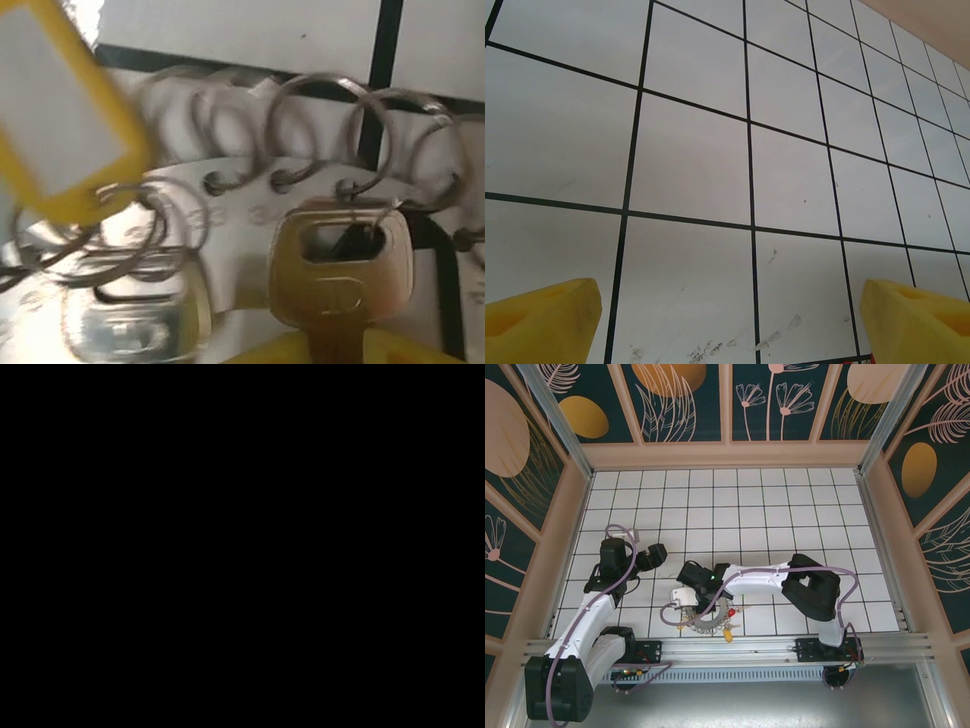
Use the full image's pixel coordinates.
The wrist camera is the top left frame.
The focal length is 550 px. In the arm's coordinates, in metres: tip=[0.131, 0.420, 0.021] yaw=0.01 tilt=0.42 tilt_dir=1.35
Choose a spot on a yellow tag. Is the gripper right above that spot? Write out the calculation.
Yellow tag: pixel (27, 86)
Where the gripper would land: (331, 343)
Gap right in the picture: about -0.052 m
Gap up in the picture: about 0.049 m
Picture right, in the arm's axes = (cos(yaw), sin(yaw)) = (cos(0.01), sin(0.01)) = (1.000, 0.010)
Picture up, in the arm's axes = (-sin(yaw), cos(yaw)) = (-0.010, 1.000)
Move = gap right * picture right + gap up * picture up = -0.052 * (1.000, 0.010) + 0.049 * (-0.010, 1.000) = (-0.052, 0.048) m
Goal = tip + move = (0.131, 0.420) + (-0.052, 0.048) = (0.079, 0.468) m
Length of the move = sqrt((-0.052)^2 + 0.048^2) = 0.071 m
Lined up (within 0.02 m)? 0.071 >= 0.02, so no
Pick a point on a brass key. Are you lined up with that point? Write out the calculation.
Brass key: pixel (332, 286)
Where the gripper would land: (331, 343)
Gap right in the picture: about 0.000 m
Gap up in the picture: about 0.013 m
Picture right, in the arm's axes = (cos(yaw), sin(yaw)) = (cos(0.01), sin(0.01)) = (1.000, 0.010)
Picture up, in the arm's axes = (-sin(yaw), cos(yaw)) = (-0.010, 1.000)
Move = gap right * picture right + gap up * picture up = 0.000 * (1.000, 0.010) + 0.013 * (-0.010, 1.000) = (0.000, 0.013) m
Goal = tip + move = (0.131, 0.420) + (0.000, 0.013) = (0.131, 0.433) m
Length of the move = sqrt(0.000^2 + 0.013^2) = 0.013 m
Lined up (within 0.02 m)? 0.013 < 0.02, so yes
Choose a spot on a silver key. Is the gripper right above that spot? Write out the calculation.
Silver key: pixel (132, 322)
Where the gripper would land: (331, 343)
Gap right in the picture: about -0.036 m
Gap up in the picture: about 0.005 m
Picture right, in the arm's axes = (cos(yaw), sin(yaw)) = (cos(0.01), sin(0.01)) = (1.000, 0.010)
Picture up, in the arm's axes = (-sin(yaw), cos(yaw)) = (-0.010, 1.000)
Move = gap right * picture right + gap up * picture up = -0.036 * (1.000, 0.010) + 0.005 * (-0.010, 1.000) = (-0.036, 0.005) m
Goal = tip + move = (0.131, 0.420) + (-0.036, 0.005) = (0.095, 0.425) m
Length of the move = sqrt((-0.036)^2 + 0.005^2) = 0.036 m
Lined up (within 0.02 m)? 0.036 >= 0.02, so no
